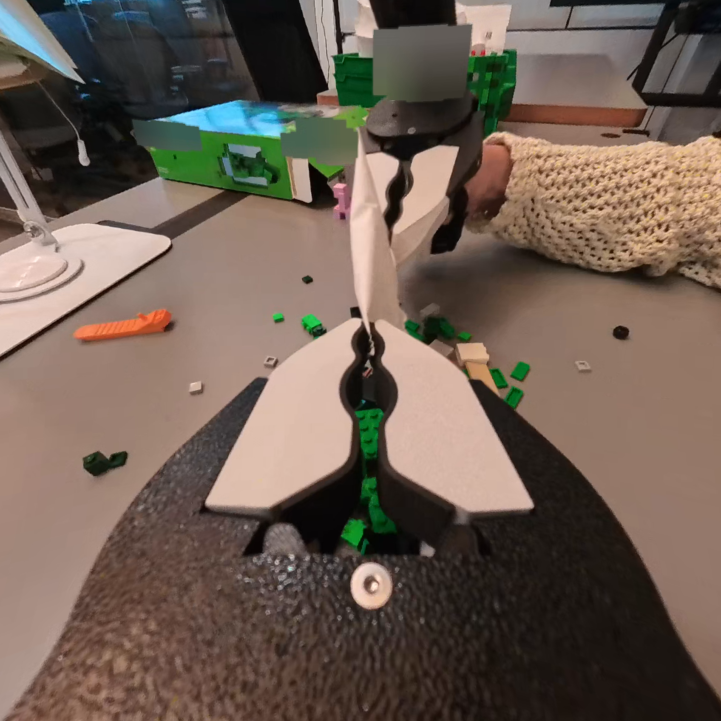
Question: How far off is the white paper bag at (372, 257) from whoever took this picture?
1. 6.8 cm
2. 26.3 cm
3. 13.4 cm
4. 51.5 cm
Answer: 3.

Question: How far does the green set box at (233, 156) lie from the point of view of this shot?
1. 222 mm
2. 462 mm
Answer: 2.

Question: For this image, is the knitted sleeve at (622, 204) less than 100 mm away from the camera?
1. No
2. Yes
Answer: 1.

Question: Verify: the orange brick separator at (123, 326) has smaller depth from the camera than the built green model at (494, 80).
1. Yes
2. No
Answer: 1.

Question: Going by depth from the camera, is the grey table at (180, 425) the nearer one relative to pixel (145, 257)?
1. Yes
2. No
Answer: 1.

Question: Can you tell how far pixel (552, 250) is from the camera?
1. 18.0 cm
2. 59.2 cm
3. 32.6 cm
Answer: 3.

